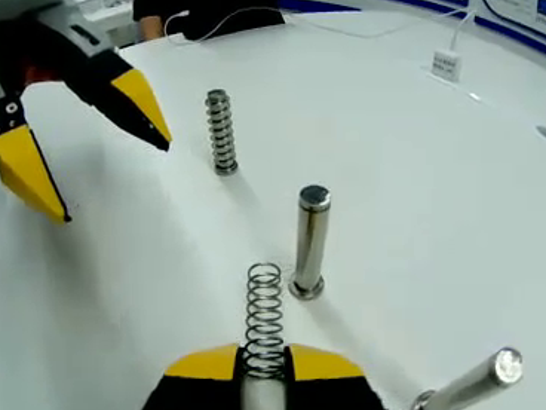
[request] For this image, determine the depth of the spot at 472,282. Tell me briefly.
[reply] Roughly 140 mm from the viewpoint.
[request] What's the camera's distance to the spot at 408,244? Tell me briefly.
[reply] 162 mm or so.
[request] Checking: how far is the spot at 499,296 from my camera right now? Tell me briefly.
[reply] Depth: 131 mm.
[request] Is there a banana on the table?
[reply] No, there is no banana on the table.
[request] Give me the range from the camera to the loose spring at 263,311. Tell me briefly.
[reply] The camera is 137 mm from the loose spring at 263,311.
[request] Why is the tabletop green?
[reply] The tabletop is actually white, not green.
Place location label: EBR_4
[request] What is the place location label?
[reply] EBR_4
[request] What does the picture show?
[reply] A gripper with yellow-tipped fingers holds a spring over a white table with metal pins standing on it, while another yellow and black gripper is at the left.
